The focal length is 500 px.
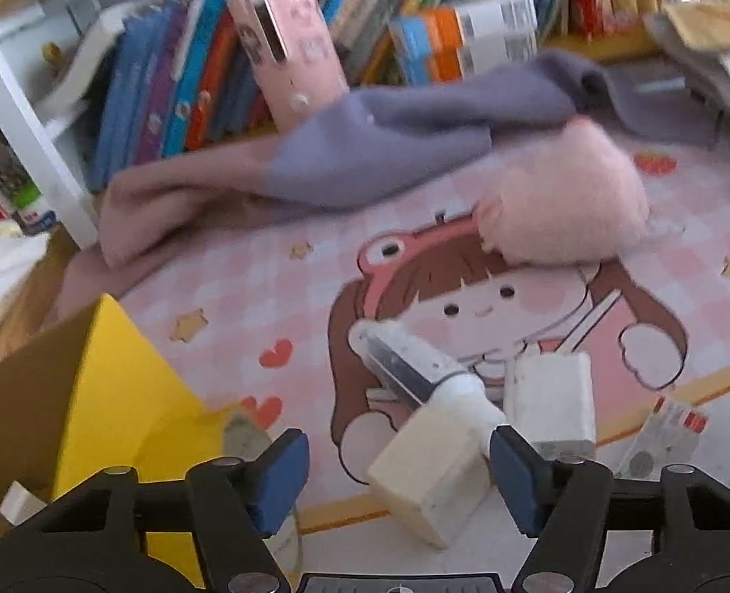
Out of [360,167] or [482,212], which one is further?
[360,167]

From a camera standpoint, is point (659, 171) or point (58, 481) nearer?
point (58, 481)

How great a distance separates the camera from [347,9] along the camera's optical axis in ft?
1.564

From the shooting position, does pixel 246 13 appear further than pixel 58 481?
Yes

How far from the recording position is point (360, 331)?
32.2 cm

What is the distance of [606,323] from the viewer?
263 mm

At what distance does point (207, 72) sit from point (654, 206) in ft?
1.537

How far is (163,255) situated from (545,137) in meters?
0.379

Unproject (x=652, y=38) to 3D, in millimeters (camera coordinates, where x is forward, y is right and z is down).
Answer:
(458, 326, -307)

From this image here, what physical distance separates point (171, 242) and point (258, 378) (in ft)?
0.731

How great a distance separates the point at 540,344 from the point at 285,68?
13.29 inches

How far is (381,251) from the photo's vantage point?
37.4 cm

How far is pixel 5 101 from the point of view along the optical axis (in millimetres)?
406

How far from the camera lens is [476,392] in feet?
0.705

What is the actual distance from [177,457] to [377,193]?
287 mm

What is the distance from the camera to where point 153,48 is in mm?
482

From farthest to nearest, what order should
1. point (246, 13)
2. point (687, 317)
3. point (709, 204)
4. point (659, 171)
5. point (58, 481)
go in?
point (246, 13) > point (659, 171) > point (709, 204) > point (687, 317) > point (58, 481)

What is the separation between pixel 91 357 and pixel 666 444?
0.840 ft

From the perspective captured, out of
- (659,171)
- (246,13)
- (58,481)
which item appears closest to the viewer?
(58,481)

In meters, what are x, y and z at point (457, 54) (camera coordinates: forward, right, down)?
(0.457, 0.088, -0.245)

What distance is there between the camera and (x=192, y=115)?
0.536 metres

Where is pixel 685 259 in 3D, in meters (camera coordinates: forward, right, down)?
(0.276, 0.205, -0.026)

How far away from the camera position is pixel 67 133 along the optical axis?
50.6cm
